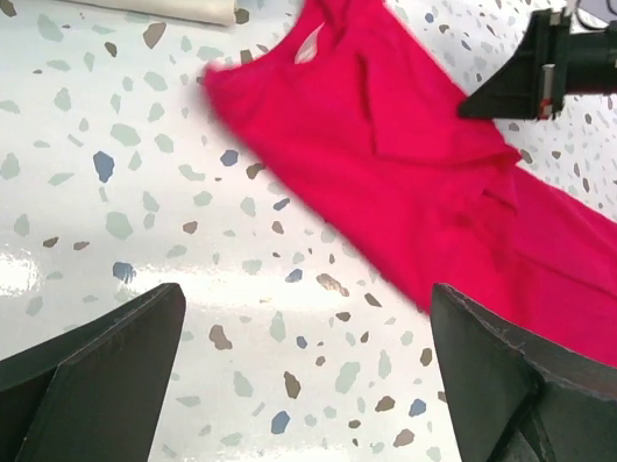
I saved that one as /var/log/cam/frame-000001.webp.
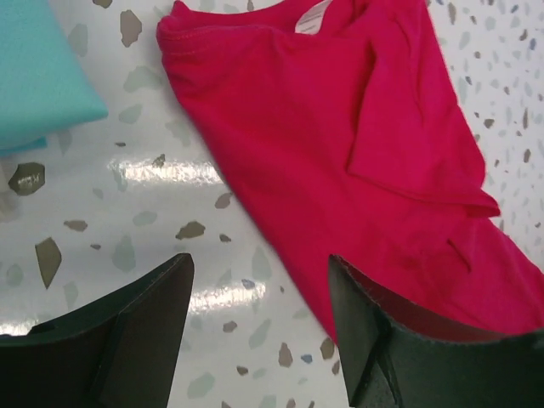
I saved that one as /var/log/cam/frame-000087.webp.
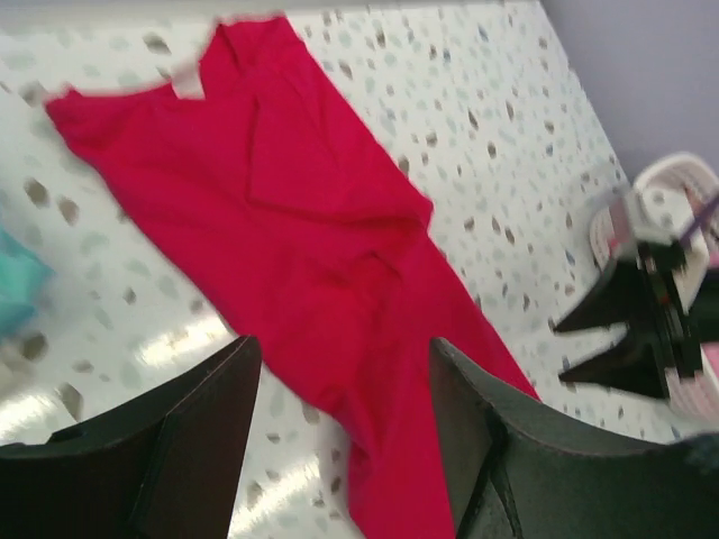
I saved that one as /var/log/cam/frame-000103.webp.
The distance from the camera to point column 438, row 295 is 0.450 m.
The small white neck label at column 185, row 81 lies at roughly 0.390 m from the camera.
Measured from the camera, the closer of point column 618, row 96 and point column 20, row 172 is point column 20, row 172.
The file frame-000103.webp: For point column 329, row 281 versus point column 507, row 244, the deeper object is point column 507, row 244.
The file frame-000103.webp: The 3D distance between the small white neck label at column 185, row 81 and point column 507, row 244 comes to 0.381 m.
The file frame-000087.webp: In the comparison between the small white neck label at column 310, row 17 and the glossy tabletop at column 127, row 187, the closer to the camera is the glossy tabletop.
